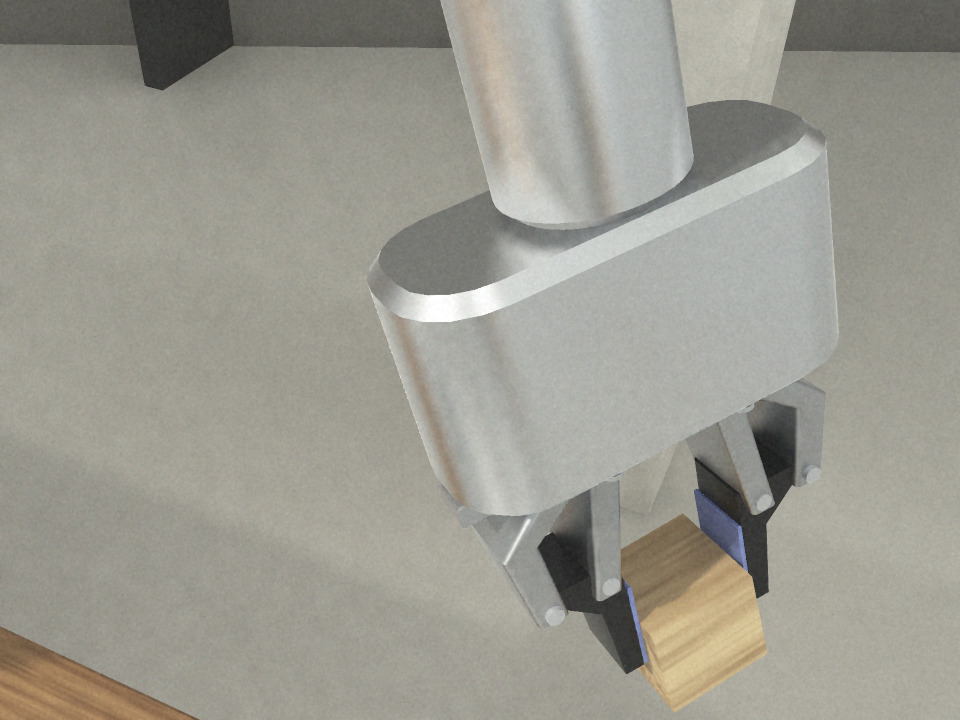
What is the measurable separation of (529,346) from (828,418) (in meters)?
1.650

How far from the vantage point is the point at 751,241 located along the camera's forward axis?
20.0cm

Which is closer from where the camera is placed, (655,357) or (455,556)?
(655,357)

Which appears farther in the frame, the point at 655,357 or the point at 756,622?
the point at 756,622

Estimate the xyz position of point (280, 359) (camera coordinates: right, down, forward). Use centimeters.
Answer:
(-34.9, -0.1, 178.7)

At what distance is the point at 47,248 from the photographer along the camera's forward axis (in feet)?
6.602

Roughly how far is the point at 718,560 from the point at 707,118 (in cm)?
11.2

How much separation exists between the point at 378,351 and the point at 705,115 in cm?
160.9

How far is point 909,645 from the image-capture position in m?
1.390

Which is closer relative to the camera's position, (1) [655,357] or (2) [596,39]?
(2) [596,39]

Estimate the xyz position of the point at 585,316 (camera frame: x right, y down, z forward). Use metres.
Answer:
(0.020, -0.008, 0.190)

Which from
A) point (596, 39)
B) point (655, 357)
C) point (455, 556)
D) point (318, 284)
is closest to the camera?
point (596, 39)

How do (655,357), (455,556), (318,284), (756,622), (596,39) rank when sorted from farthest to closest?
(318,284)
(455,556)
(756,622)
(655,357)
(596,39)

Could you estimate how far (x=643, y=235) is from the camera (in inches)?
7.45

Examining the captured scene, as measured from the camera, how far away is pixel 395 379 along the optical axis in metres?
1.760

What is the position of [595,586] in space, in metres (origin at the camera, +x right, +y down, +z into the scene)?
(0.027, 0.053, 0.238)

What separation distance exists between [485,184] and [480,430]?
2105 mm

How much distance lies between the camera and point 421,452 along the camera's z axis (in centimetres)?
163.0

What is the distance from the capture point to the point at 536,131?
0.180 m

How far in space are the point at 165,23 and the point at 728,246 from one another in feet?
8.340

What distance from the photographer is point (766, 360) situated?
0.215 m

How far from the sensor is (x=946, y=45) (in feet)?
9.519

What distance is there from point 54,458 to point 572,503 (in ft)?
4.989
